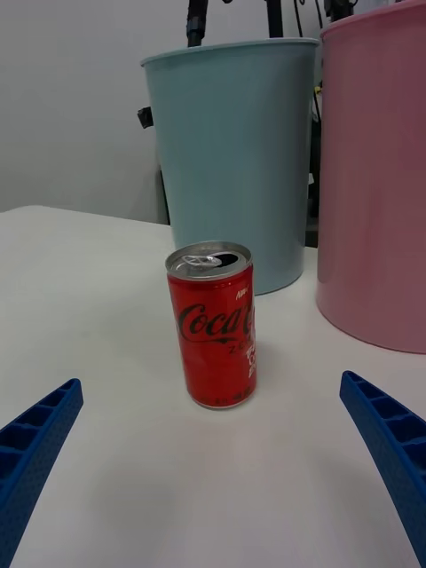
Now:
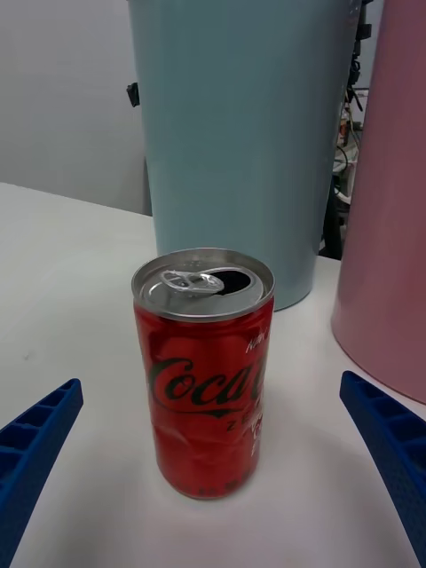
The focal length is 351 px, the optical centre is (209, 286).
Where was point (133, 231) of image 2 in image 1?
[154, 237]
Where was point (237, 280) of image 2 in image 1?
[229, 259]
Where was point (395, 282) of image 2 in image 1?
[349, 258]
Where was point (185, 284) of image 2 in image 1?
[198, 262]
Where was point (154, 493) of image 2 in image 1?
[186, 407]
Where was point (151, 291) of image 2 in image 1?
[177, 268]
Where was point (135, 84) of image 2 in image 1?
[146, 109]
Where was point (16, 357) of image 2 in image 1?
[77, 334]
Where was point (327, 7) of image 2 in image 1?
[286, 68]
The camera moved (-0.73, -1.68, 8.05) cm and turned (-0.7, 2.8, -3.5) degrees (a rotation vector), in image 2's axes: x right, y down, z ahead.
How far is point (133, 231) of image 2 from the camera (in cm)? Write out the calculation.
Same point in image 1: (154, 237)
Lens distortion: small
With the camera's turn undone = (154, 237) rotated by (0.7, -2.8, 3.5) degrees = (139, 228)
Disparity in x = 139 - 133 = 6 px, too small to triangulate
Depth ~ 45.6 cm
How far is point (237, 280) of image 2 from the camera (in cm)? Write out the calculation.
Same point in image 1: (229, 259)
Lens distortion: small
With the camera's turn undone = (229, 259) rotated by (0.7, -2.8, 3.5) degrees = (214, 255)
Disparity in y = 255 - 280 = -25 px
Pixels from centre = 255 - 286 = -31 px
Depth = (focal length * move down - pixels from centre * move ahead) / disparity = (351 * (-1.68) - (-31) * 8.05) / (-25) = (-589.68 - (-249.55)) / (-25) = -340.13 / (-25) = 13.6 cm
